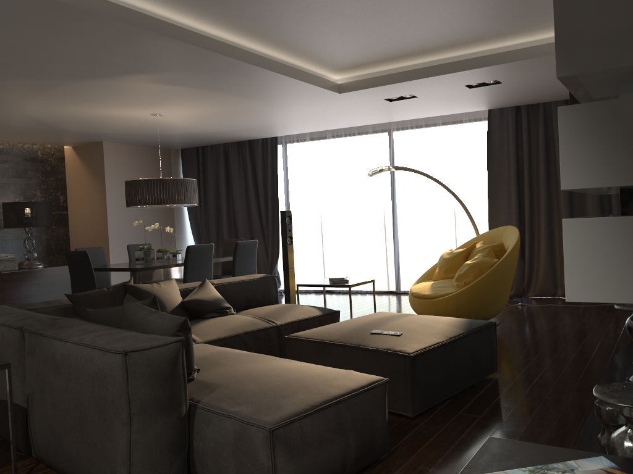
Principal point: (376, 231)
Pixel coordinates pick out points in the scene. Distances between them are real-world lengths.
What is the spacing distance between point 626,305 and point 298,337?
201 centimetres

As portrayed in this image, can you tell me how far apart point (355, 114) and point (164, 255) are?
2.92 m

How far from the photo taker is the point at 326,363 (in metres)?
3.39

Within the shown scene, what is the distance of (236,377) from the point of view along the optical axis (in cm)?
256

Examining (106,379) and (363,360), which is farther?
(363,360)

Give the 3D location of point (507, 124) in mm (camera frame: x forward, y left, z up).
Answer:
(7145, -1721, 1411)

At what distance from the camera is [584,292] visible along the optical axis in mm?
865

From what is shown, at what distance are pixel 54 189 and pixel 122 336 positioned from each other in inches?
289

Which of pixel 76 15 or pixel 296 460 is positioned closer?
pixel 296 460

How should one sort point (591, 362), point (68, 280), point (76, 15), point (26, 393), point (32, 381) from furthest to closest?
point (68, 280) → point (591, 362) → point (76, 15) → point (26, 393) → point (32, 381)

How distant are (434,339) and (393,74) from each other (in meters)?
3.15

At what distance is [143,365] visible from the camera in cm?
212

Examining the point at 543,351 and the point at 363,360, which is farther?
the point at 543,351

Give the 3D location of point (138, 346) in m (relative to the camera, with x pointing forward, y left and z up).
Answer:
(2.15, 0.94, -0.45)

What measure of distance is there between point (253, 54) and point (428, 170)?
3.86 m

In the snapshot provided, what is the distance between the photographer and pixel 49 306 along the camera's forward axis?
3.63 meters

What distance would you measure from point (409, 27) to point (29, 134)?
5.73 metres

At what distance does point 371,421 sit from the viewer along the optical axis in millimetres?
2412

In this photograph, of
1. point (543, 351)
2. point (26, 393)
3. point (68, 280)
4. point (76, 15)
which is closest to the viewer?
point (26, 393)

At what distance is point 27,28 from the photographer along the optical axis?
3.58 meters

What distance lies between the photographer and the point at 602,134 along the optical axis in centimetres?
84

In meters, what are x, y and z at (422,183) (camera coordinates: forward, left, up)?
(7.95, -0.68, 0.70)

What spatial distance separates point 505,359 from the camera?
4.23m
